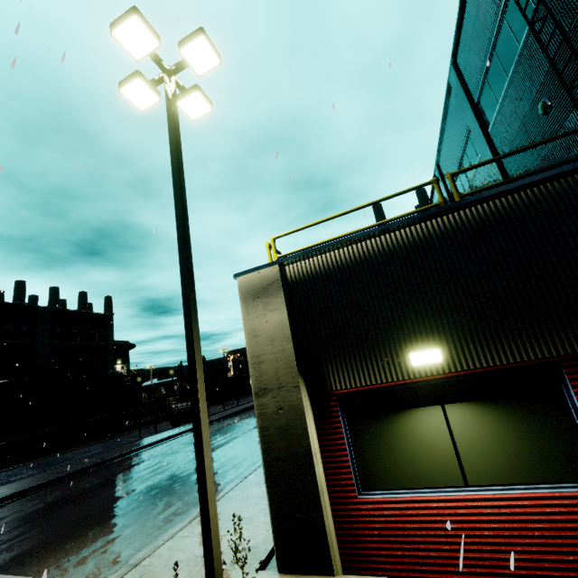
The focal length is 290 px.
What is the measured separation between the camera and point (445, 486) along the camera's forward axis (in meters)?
4.15

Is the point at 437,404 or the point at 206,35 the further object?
the point at 206,35

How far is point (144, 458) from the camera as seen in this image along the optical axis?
53.2 ft

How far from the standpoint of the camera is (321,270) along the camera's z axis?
5.35 meters

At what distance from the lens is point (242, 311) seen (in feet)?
18.3

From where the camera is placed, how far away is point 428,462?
4.29 m

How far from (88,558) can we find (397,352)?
8268mm

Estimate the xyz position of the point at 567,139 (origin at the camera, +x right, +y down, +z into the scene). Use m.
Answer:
(7.58, -4.06, 7.86)

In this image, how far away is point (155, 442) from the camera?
19703 millimetres

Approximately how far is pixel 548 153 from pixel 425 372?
29.7ft

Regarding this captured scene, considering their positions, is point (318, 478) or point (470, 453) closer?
point (470, 453)

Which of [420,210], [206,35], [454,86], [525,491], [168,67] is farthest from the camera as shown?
[454,86]

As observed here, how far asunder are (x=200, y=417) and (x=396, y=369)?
10.4 feet

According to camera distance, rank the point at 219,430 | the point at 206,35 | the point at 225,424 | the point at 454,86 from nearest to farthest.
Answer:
the point at 206,35 < the point at 454,86 < the point at 219,430 < the point at 225,424

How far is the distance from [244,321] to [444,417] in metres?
3.63

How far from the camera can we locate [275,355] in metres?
5.14

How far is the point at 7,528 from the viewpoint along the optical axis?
9.30 m

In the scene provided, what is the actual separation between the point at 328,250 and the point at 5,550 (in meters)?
11.6

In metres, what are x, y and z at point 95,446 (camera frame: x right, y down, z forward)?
(-16.33, 13.28, 24.36)

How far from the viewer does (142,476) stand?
41.1ft

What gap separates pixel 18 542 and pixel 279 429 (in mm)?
9371

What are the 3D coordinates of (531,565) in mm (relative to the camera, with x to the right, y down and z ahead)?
(3009, 3435, 3586)
